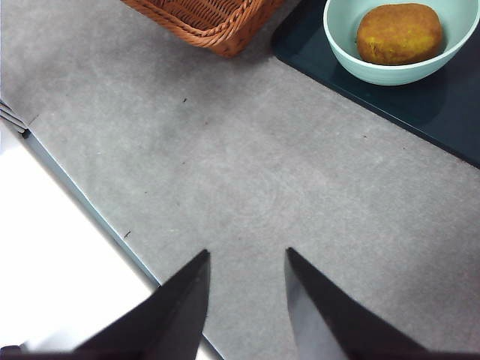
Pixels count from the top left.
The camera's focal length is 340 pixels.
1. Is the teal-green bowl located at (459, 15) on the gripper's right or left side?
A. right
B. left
A. right
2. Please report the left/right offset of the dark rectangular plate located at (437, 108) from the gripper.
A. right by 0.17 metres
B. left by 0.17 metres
A. right by 0.17 metres
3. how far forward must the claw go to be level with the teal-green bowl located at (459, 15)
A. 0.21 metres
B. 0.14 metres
A. 0.21 metres
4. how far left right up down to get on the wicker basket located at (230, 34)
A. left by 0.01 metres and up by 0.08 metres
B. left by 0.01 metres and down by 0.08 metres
A. left by 0.01 metres and up by 0.08 metres
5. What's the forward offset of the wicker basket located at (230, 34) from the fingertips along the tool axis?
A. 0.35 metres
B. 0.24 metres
B. 0.24 metres
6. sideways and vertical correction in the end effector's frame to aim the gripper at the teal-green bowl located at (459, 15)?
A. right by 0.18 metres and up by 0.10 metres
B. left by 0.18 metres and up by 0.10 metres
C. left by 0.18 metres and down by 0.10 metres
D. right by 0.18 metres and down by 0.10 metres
A. right by 0.18 metres and up by 0.10 metres
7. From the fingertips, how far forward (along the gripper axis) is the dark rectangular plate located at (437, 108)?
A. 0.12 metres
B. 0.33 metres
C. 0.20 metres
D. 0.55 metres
C. 0.20 metres
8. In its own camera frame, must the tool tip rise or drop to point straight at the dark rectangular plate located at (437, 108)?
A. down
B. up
B. up
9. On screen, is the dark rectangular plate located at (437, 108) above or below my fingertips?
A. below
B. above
B. above
